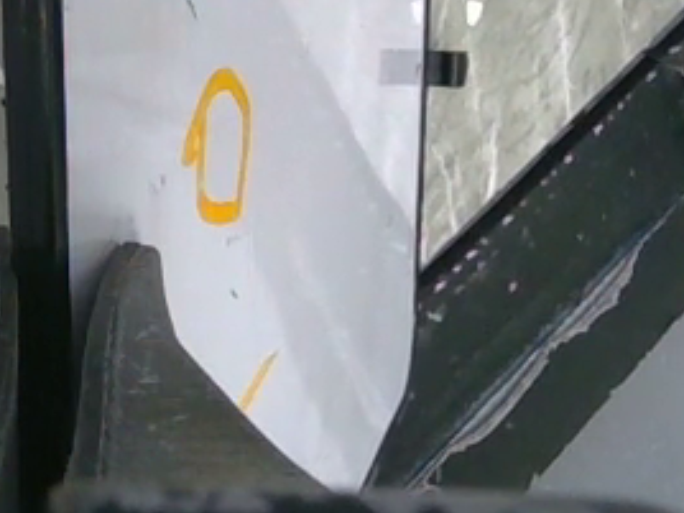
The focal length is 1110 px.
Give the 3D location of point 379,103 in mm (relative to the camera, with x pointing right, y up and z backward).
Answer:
(8, 36, -259)

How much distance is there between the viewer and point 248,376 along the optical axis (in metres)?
0.210

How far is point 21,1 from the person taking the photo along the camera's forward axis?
115mm

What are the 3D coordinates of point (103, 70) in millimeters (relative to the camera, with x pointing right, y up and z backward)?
(-29, 23, -131)

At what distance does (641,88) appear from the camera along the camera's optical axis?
20.05 inches

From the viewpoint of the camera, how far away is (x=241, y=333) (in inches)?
7.99

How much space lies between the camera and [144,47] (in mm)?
144

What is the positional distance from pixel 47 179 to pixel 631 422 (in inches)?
18.73

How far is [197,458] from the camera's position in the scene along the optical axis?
0.080 meters

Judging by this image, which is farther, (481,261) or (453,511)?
(481,261)

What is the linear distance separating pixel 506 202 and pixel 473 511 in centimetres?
44.9

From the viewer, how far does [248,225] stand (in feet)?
0.650

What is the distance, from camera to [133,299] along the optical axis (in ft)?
0.388

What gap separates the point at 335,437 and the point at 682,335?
1.127ft

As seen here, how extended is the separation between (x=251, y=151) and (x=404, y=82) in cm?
9.1

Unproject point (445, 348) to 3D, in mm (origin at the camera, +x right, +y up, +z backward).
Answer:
(39, -36, -472)

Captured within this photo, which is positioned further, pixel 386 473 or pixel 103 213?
pixel 386 473

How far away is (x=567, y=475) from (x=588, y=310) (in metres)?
0.078

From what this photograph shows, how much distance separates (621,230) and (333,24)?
0.323 m

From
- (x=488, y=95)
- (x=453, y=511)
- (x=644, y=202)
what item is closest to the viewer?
(x=453, y=511)

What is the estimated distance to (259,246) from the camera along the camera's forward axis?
204mm

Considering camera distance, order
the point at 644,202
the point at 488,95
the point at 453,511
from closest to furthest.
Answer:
1. the point at 453,511
2. the point at 488,95
3. the point at 644,202

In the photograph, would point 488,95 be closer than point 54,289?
No
